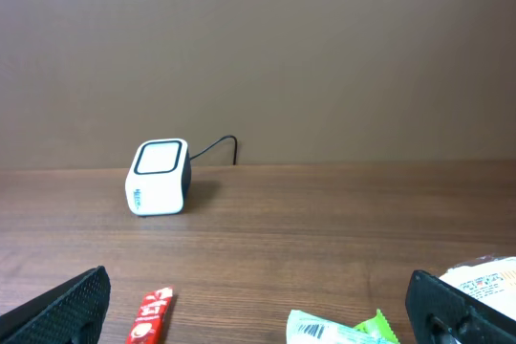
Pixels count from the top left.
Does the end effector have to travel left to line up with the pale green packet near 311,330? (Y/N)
N
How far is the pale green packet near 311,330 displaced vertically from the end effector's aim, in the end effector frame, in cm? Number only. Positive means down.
+13.4
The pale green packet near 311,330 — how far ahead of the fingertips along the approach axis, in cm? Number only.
9.0
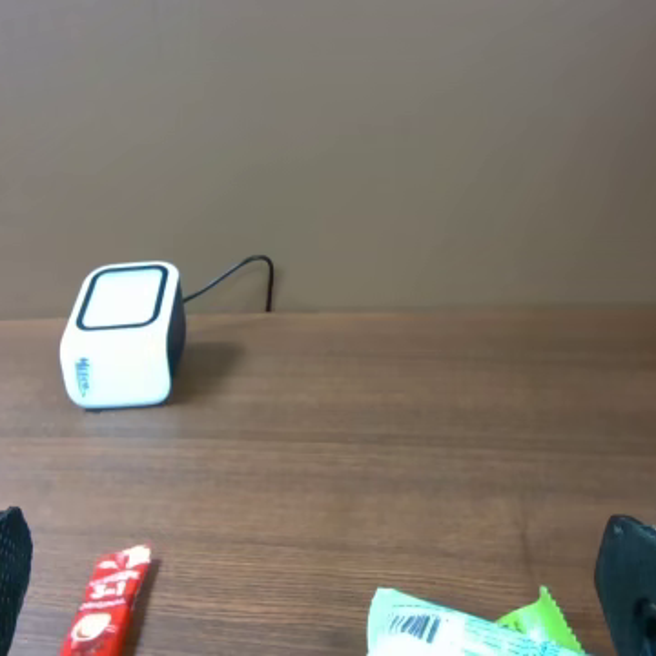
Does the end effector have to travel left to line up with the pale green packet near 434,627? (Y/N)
N
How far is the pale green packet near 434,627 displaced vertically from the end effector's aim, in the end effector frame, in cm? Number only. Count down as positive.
+13.0
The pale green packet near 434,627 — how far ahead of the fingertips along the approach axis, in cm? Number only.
8.7
